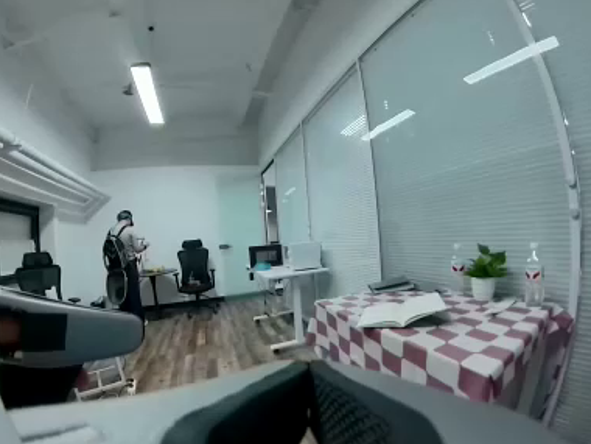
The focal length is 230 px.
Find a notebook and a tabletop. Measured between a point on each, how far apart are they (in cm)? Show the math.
Notebook: at (406, 309), depth ≈ 76.0 cm
Tabletop: at (470, 348), depth ≈ 49.5 cm
Difference in the image plane ≈ 7.9 cm
Depth difference = 76.0 - 49.5 = 26.5 cm
Distance = √(difference in the image plane² + depth difference²) = √(7.9² + 26.5²) = 27.7 cm
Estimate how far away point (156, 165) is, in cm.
360.6
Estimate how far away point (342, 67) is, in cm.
168.1
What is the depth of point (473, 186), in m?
0.935
